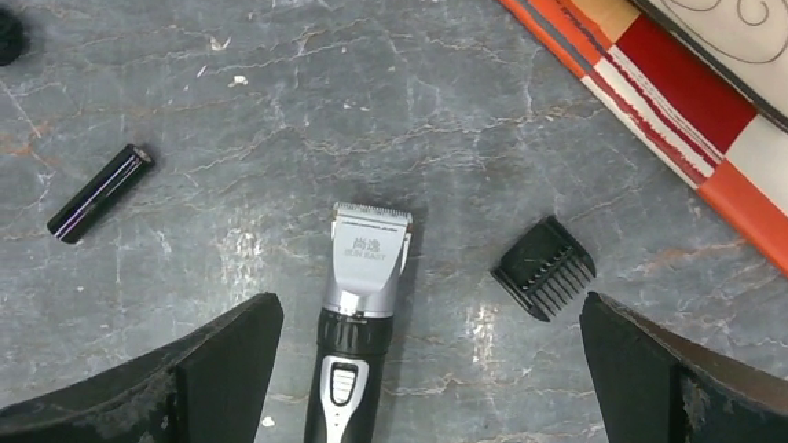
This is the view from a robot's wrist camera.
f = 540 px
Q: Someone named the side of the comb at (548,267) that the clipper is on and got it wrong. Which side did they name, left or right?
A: right
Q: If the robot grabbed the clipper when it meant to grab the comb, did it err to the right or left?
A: left
